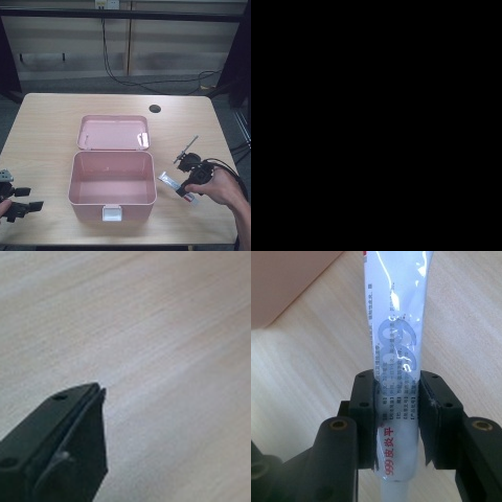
Point (168,379) is at a depth of 17.1 cm.
The camera sees point (184,423) at a depth of 16.3 cm.
A straight line from point (168,379) to point (230,423) would be 3.1 cm long.
The distance between the lens and point (49,392) is 16.1 cm.
The scene depth at point (244,302) is 19.4 cm.
The vector from point (49,392) to point (244,302) has a length of 9.9 cm.
Point (230,423) appears at a camera distance of 16.6 cm.
